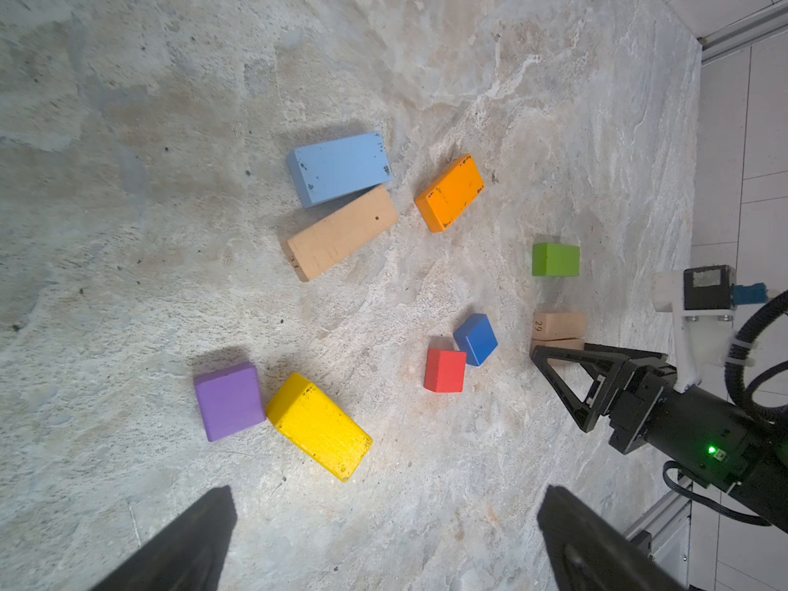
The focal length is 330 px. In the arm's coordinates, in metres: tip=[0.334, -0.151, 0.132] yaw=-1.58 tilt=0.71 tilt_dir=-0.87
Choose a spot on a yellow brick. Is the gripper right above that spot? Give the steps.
Yellow brick: at (318, 426)
Spot straight below the gripper: (283, 415)
Gap right in the picture ~ 0.019 m
Gap up in the picture ~ -0.009 m
Picture right, in the arm's axes = (cos(yaw), sin(yaw)) = (cos(-1.58), sin(-1.58)) = (-0.009, -1.000)
Picture up, in the arm's axes = (-sin(yaw), cos(yaw)) = (1.000, -0.009)
Move = gap right * picture right + gap up * picture up = 0.019 * (-0.009, -1.000) + (-0.009) * (1.000, -0.009) = (-0.009, -0.019) m
Target = tip + move = (0.334, -0.151) + (-0.009, -0.019) = (0.325, -0.170) m
Length of the move = sqrt((-0.009)**2 + (-0.019)**2) = 0.021 m
Lined up (within 0.02 m)? 0.021 >= 0.02, so no
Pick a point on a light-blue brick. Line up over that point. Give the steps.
Light-blue brick: at (339, 167)
Spot straight below the gripper: (283, 415)
Gap right in the picture ~ 0.036 m
Gap up in the picture ~ 0.130 m
Picture right, in the arm's axes = (cos(yaw), sin(yaw)) = (cos(-1.58), sin(-1.58)) = (-0.009, -1.000)
Picture up, in the arm's axes = (-sin(yaw), cos(yaw)) = (1.000, -0.009)
Move = gap right * picture right + gap up * picture up = 0.036 * (-0.009, -1.000) + 0.130 * (1.000, -0.009) = (0.130, -0.037) m
Target = tip + move = (0.334, -0.151) + (0.130, -0.037) = (0.464, -0.188) m
Length of the move = sqrt(0.130**2 + (-0.037)**2) = 0.135 m
Lined up before moving (within 0.02 m)? 0.135 >= 0.02, so no
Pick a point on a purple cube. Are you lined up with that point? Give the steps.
Purple cube: at (230, 400)
Spot straight below the gripper: (283, 415)
Gap right in the picture ~ -0.024 m
Gap up in the picture ~ 0.008 m
Picture right, in the arm's axes = (cos(yaw), sin(yaw)) = (cos(-1.58), sin(-1.58)) = (-0.009, -1.000)
Picture up, in the arm's axes = (-sin(yaw), cos(yaw)) = (1.000, -0.009)
Move = gap right * picture right + gap up * picture up = -0.024 * (-0.009, -1.000) + 0.008 * (1.000, -0.009) = (0.008, 0.024) m
Target = tip + move = (0.334, -0.151) + (0.008, 0.024) = (0.342, -0.127) m
Length of the move = sqrt(0.008**2 + 0.024**2) = 0.025 m
Lined up (within 0.02 m)? 0.025 >= 0.02, so no
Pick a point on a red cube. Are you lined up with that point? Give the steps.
Red cube: at (444, 371)
Spot straight below the gripper: (283, 415)
Gap right in the picture ~ 0.125 m
Gap up in the picture ~ 0.006 m
Picture right, in the arm's axes = (cos(yaw), sin(yaw)) = (cos(-1.58), sin(-1.58)) = (-0.009, -1.000)
Picture up, in the arm's axes = (-sin(yaw), cos(yaw)) = (1.000, -0.009)
Move = gap right * picture right + gap up * picture up = 0.125 * (-0.009, -1.000) + 0.006 * (1.000, -0.009) = (0.005, -0.125) m
Target = tip + move = (0.334, -0.151) + (0.005, -0.125) = (0.339, -0.276) m
Length of the move = sqrt(0.005**2 + (-0.125)**2) = 0.125 m
Lined up (within 0.02 m)? 0.125 >= 0.02, so no
